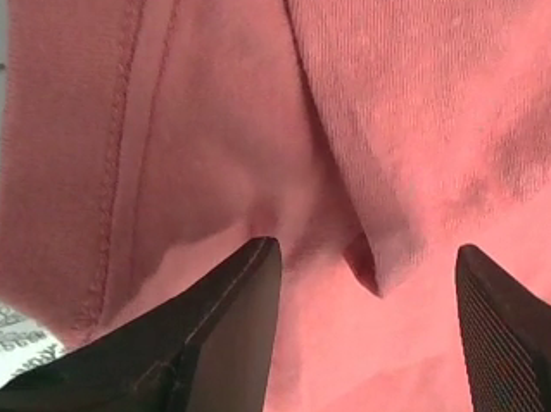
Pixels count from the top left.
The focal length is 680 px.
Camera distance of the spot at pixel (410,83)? 0.138m
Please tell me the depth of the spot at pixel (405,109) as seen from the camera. 0.142m
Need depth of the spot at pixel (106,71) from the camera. 0.115m
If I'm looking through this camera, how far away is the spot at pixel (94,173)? 0.127m
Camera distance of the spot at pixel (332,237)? 0.174m
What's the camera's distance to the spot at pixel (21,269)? 0.131m
